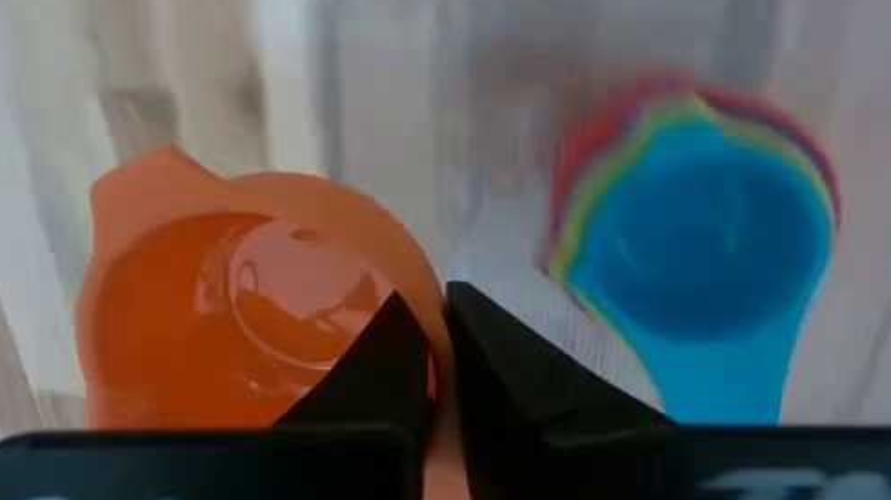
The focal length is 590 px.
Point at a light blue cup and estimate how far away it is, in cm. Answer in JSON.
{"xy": [699, 264], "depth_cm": 17.9}
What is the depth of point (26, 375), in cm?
35.5
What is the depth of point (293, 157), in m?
0.265
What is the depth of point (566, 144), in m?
0.239
